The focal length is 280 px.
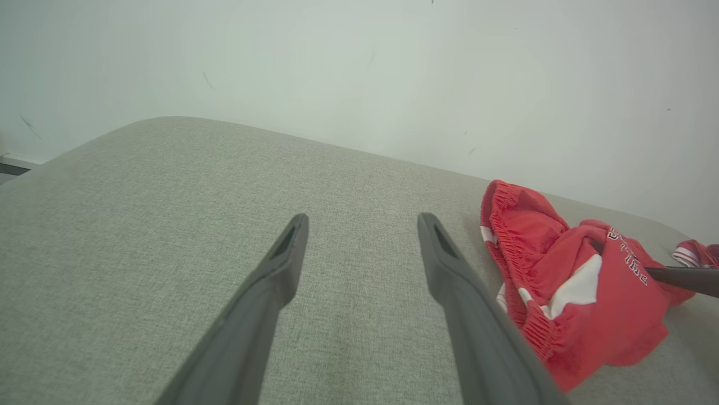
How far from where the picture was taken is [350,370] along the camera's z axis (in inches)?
6.64

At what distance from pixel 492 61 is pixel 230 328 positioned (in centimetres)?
63.1

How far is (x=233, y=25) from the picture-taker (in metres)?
0.49

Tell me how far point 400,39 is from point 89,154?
0.51m

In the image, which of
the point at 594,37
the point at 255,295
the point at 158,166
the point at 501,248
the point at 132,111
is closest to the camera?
the point at 255,295

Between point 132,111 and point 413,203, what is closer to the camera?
point 413,203

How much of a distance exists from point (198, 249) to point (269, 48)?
1.520ft

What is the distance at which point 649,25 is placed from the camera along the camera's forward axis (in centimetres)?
46.9

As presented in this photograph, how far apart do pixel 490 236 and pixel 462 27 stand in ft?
1.42

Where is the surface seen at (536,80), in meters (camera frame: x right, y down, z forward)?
(0.356, -0.270, 0.534)

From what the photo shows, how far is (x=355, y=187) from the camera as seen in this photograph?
32.9cm

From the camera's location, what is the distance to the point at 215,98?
566 mm

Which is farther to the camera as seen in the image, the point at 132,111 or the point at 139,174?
the point at 132,111

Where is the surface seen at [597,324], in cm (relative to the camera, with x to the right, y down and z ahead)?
(17.0, 8.0, 18.5)

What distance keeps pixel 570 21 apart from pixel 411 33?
0.29 meters

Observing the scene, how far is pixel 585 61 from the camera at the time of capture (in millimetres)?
511

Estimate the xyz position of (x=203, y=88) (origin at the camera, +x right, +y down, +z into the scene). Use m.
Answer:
(-0.327, -0.263, 0.554)

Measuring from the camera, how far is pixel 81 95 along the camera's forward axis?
22.08 inches

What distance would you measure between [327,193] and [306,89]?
348mm

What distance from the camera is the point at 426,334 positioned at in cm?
19.6

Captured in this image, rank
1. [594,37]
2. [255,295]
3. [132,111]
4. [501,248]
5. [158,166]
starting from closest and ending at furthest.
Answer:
[255,295] < [501,248] < [158,166] < [594,37] < [132,111]

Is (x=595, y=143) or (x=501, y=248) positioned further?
(x=595, y=143)

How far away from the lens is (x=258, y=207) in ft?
0.86
